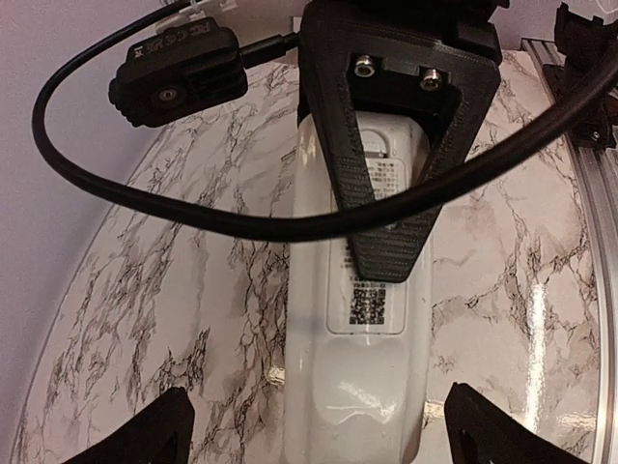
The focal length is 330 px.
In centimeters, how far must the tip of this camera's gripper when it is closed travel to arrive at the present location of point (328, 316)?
3.0

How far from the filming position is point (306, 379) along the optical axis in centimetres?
9.5

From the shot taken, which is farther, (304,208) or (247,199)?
(247,199)

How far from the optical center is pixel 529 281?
0.254m

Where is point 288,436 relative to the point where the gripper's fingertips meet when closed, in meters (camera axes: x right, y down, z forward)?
(-0.010, 0.014, 0.003)

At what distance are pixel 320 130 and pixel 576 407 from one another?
28.8cm

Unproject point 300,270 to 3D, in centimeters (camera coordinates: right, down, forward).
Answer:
(-0.4, 1.0, 10.2)

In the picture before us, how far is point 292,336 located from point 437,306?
209 millimetres

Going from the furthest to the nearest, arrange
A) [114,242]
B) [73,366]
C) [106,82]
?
1. [106,82]
2. [114,242]
3. [73,366]

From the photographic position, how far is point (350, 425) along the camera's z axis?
9.0cm

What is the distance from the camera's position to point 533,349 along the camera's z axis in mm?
223

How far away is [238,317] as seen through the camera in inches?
12.76

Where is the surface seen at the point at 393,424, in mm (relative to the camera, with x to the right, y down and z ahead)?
(25, 58, 89)

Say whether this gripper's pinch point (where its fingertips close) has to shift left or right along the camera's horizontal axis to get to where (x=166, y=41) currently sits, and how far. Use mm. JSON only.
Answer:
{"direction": "left", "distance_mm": 56}

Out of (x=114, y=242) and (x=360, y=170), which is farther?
(x=114, y=242)

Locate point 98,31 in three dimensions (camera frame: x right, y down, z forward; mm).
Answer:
(-416, -397, 441)

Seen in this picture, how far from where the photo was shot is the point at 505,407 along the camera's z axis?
0.678 ft

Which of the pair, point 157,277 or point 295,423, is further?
point 157,277

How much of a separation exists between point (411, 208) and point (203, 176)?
17.89 inches

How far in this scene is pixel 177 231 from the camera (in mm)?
422

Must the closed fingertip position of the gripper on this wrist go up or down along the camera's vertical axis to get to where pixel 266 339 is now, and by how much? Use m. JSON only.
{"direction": "down", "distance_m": 0.044}

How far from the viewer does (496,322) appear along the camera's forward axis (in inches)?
9.72

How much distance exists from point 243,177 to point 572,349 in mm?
433

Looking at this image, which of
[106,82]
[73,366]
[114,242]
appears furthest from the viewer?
[106,82]

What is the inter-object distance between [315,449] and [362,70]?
12.2cm

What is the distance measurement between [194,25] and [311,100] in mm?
56

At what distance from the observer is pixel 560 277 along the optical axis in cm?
24.4
